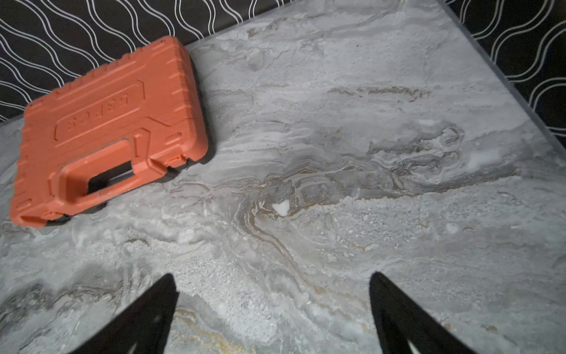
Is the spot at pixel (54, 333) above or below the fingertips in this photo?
below
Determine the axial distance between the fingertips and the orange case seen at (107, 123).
about 19.9 centimetres
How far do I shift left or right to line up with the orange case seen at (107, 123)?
22.4 centimetres left
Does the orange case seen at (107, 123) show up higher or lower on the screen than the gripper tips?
higher
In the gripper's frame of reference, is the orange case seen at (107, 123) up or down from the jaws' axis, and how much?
2.6 centimetres up
